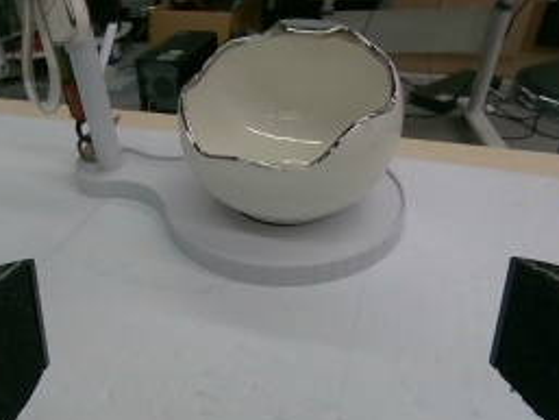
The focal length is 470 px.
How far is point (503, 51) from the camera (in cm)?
205.2
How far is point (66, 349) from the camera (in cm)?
25.5
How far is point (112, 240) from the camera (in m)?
0.327
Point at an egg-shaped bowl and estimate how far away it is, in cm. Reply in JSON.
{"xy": [290, 118], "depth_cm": 33.8}
